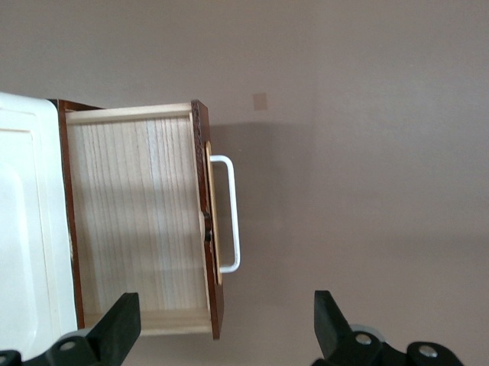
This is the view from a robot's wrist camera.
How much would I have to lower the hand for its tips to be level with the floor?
about 38.7 centimetres
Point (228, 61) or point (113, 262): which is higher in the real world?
point (113, 262)
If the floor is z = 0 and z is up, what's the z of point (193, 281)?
about 13.9 centimetres
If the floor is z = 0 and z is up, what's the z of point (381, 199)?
about 0.0 centimetres
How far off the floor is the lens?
about 53.8 centimetres
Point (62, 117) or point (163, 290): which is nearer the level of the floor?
point (163, 290)
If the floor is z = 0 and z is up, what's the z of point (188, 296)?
about 13.9 centimetres
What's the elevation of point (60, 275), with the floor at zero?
about 22.3 centimetres
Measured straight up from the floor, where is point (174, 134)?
about 14.0 centimetres
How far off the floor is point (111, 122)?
about 14.6 centimetres
